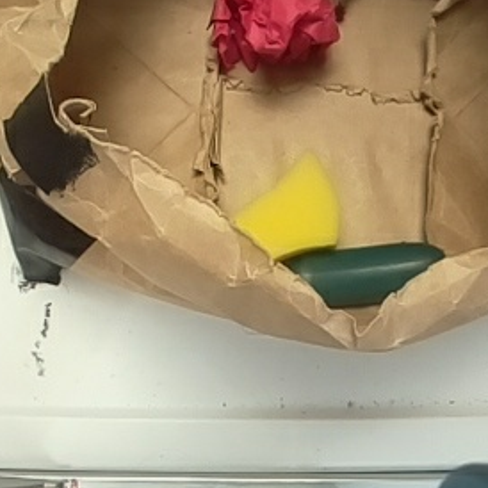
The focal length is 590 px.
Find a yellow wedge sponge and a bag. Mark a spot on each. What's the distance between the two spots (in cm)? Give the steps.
Yellow wedge sponge: at (292, 219), depth ≈ 26.0 cm
Bag: at (474, 118), depth ≈ 28.7 cm
Offset in the image plane ≈ 11.2 cm
Depth offset = 28.7 − 26.0 = 2.7 cm
Distance = √(offset in the image plane² + depth offset²) = √(11.2² + 2.7²) = 11.5 cm
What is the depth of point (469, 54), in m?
0.287
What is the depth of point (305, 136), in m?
0.289
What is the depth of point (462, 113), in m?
0.287
